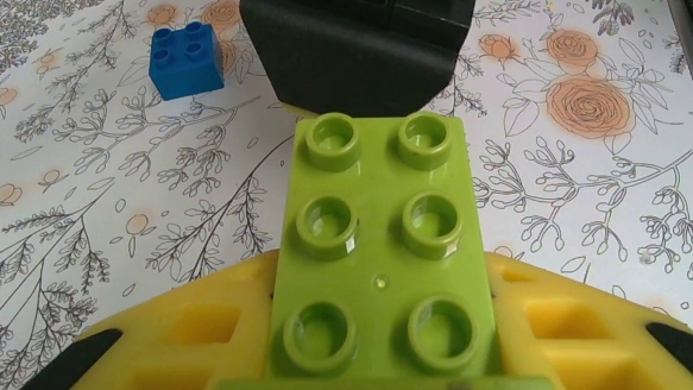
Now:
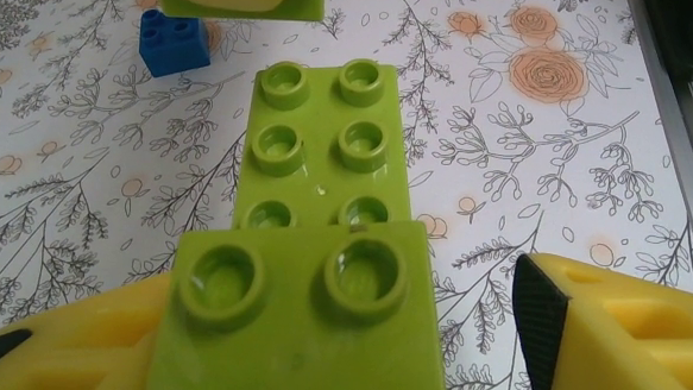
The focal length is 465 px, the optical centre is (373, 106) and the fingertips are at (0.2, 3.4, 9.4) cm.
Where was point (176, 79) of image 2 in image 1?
[187, 102]
